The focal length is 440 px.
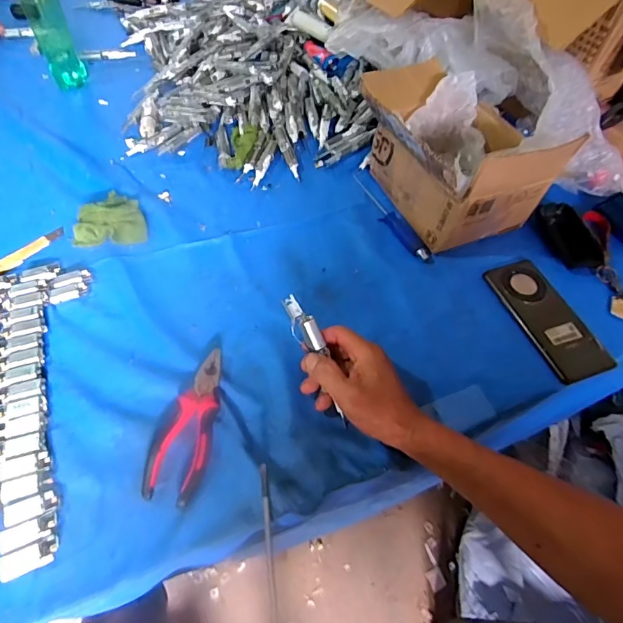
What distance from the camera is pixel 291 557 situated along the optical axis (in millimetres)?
977

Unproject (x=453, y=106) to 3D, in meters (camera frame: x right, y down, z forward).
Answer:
(0.212, -0.311, 0.647)

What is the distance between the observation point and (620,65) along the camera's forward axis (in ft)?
1.936

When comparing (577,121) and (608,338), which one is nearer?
(608,338)

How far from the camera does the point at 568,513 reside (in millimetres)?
376

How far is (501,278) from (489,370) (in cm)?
13.2

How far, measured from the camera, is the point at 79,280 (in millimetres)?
551

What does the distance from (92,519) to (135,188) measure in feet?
1.470

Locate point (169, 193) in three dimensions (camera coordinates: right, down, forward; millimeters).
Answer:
(-220, -182, 649)

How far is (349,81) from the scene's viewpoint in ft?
2.625

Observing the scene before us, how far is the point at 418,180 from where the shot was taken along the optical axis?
575mm

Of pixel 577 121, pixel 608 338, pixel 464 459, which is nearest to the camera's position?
pixel 464 459

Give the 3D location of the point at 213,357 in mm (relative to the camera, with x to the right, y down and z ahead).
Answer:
(-112, 50, 501)

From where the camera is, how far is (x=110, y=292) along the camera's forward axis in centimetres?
55.1

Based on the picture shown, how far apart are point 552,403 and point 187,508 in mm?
409

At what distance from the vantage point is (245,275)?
0.582 m

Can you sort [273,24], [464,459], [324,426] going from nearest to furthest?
1. [464,459]
2. [324,426]
3. [273,24]

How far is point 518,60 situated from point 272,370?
2.059 feet

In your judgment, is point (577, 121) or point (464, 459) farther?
point (577, 121)

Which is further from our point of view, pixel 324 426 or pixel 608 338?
pixel 608 338

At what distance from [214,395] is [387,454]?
190 mm

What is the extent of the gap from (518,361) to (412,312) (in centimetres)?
13.0

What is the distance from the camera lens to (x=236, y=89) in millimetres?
753
